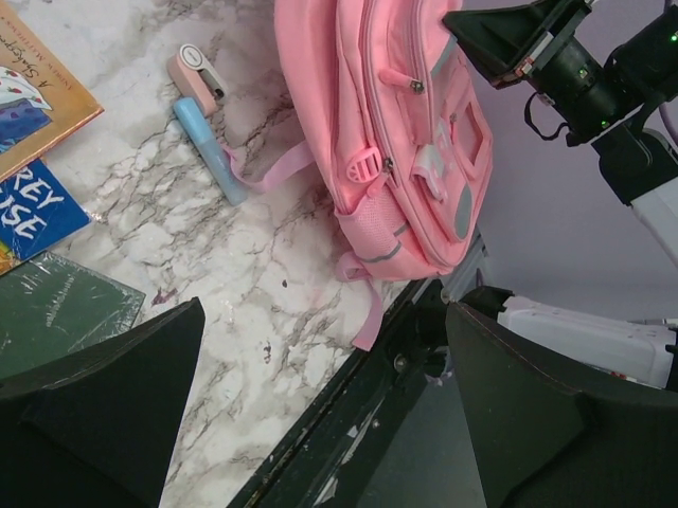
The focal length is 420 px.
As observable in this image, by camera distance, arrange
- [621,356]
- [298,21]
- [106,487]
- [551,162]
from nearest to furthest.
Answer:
1. [106,487]
2. [298,21]
3. [621,356]
4. [551,162]

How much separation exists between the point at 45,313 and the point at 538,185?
770mm

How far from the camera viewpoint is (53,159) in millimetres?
337

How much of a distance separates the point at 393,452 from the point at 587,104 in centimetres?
50.7

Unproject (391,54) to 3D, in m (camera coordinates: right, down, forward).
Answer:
(0.047, -0.196, 0.396)

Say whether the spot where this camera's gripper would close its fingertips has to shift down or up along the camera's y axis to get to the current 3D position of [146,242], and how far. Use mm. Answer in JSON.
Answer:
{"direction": "up", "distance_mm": 34}

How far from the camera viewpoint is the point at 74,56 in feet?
1.18

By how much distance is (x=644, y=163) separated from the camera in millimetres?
402

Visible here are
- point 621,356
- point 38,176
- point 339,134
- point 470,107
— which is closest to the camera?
point 38,176

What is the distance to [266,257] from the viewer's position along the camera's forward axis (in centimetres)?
48.3

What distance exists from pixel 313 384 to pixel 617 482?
1.548 feet

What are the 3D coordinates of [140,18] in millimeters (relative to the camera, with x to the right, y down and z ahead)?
(-201, -239, 407)

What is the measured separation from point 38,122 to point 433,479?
2.250ft

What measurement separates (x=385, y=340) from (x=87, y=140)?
449mm

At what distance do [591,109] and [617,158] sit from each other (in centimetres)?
5.7

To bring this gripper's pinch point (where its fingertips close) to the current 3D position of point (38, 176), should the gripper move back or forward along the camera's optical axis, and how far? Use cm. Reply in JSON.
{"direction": "forward", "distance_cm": 13.8}

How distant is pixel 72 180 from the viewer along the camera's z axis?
0.35m

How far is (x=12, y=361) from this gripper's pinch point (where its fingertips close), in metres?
0.27

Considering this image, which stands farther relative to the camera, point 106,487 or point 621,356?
point 621,356

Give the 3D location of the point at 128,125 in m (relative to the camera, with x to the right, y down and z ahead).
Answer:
(-0.200, -0.125, 0.385)

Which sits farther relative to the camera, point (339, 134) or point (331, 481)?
point (331, 481)

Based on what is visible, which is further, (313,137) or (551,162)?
(551,162)

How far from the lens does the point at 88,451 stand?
0.269 feet

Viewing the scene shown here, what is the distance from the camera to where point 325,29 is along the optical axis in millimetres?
382

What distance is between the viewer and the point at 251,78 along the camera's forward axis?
0.50 metres

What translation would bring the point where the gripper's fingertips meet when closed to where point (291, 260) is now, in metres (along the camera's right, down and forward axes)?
(-0.056, -0.017, 0.362)

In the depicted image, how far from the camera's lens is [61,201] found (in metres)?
0.29
